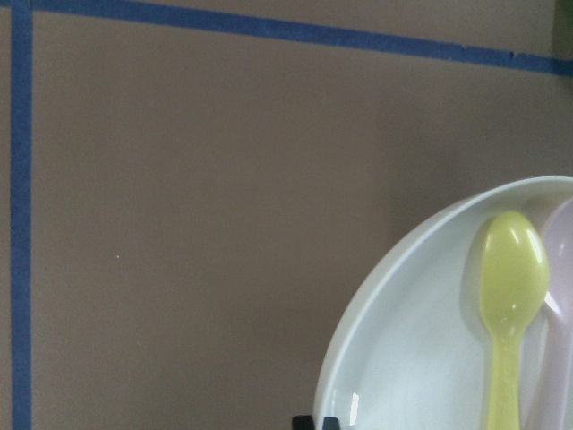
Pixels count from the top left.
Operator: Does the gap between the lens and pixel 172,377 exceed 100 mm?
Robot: yes
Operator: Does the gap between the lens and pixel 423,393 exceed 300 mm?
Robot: no
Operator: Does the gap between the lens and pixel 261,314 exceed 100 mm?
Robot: yes
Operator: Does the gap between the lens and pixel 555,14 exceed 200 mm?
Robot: yes
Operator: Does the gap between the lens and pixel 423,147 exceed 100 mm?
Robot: yes
